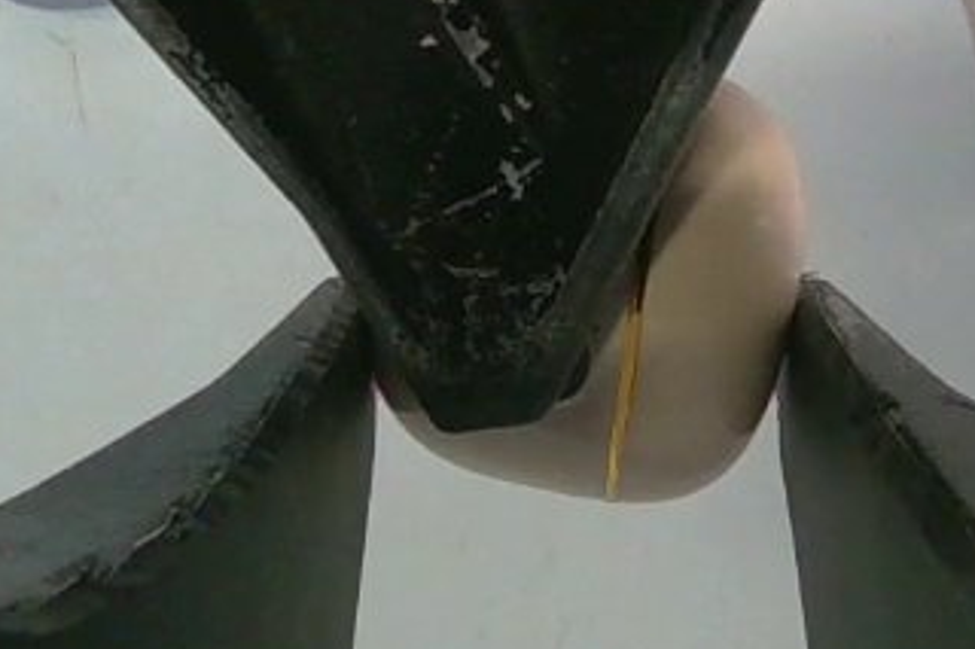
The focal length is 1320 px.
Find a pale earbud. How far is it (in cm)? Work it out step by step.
Position in the image: (653, 428)
Edge pixels: (495, 475), (803, 208)
Span in pixels = sqrt((803 - 495)^2 + (475 - 208)^2) = 408 px
True span: about 4.3 cm
Distance from the camera = focal length * true span / span in pixels = 1320 * 4.3 / 408 = 13.9 cm
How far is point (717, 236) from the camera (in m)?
0.12
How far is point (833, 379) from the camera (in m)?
0.11
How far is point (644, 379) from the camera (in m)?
0.13
